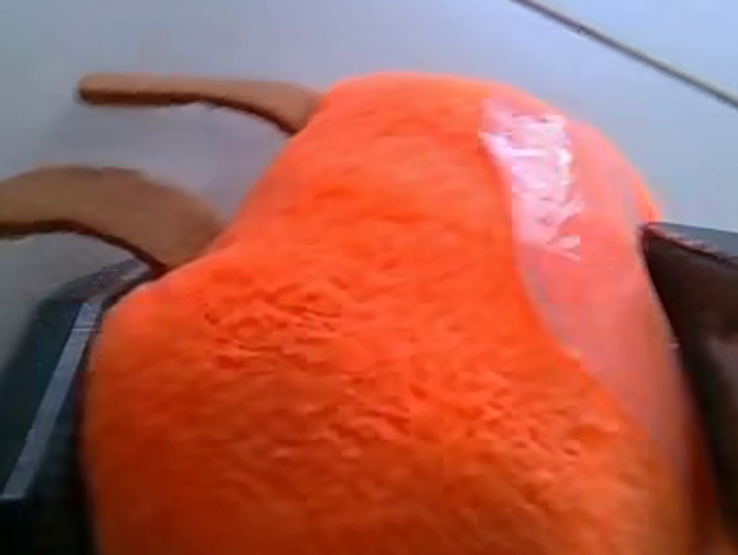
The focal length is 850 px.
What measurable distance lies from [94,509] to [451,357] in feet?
0.10

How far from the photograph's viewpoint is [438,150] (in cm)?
8.9

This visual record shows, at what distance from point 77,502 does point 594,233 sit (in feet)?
0.18

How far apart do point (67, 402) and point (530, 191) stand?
1.94 inches

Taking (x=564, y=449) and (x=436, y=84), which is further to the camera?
(x=436, y=84)

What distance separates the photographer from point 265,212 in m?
0.09

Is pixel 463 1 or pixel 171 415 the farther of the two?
pixel 463 1

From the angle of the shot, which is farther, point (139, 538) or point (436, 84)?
point (436, 84)

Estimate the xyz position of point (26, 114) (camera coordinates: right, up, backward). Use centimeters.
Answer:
(-4.9, 2.3, -11.5)

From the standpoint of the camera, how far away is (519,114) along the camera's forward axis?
0.318 ft

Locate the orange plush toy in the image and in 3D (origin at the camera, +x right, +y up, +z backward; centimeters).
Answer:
[391,374], at (0.2, -0.8, -7.0)

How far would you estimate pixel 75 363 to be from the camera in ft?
0.24

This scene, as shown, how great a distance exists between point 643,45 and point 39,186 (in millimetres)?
133

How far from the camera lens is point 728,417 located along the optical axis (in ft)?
0.27

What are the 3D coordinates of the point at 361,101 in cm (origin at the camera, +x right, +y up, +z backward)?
(-0.1, 2.1, -9.9)

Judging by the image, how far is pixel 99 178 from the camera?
0.343 feet

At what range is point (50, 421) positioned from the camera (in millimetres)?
68

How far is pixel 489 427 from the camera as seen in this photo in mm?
69
